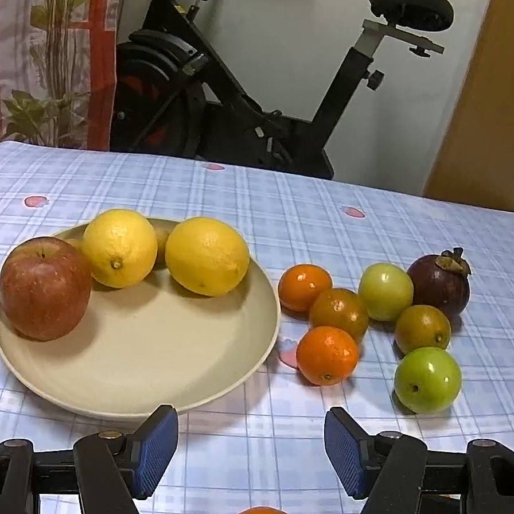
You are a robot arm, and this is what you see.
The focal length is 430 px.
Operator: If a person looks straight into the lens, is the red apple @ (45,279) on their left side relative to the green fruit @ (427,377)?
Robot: No
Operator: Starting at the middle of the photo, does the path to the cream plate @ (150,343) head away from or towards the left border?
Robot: Towards
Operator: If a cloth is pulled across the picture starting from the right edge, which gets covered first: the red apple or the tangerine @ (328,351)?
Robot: The tangerine
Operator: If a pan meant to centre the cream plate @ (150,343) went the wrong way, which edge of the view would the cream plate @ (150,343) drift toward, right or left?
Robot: Left
